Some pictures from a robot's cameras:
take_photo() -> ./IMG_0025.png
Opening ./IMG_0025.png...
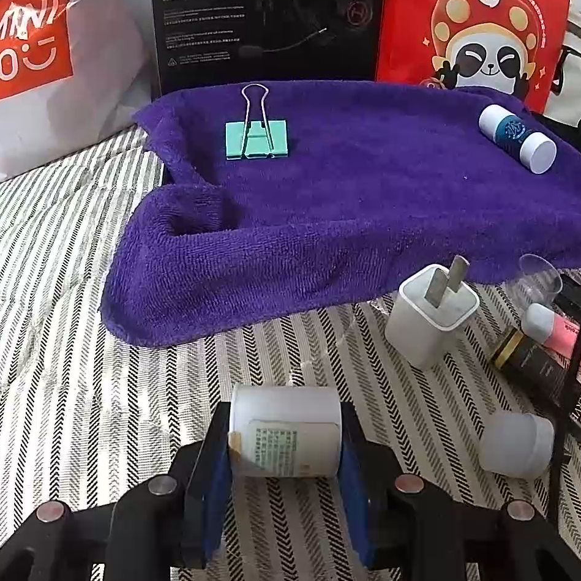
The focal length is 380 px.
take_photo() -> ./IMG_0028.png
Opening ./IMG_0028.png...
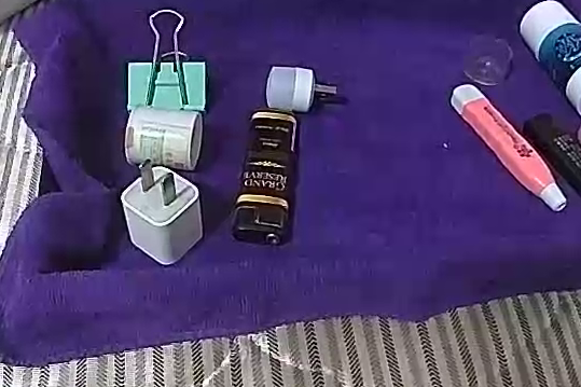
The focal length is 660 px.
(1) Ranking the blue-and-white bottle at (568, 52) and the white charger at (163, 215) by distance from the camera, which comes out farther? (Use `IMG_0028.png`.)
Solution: The blue-and-white bottle
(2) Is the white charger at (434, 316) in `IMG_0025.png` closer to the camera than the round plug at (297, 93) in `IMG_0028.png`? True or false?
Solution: True
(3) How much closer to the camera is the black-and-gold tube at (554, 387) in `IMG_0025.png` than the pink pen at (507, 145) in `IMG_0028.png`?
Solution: 199 millimetres
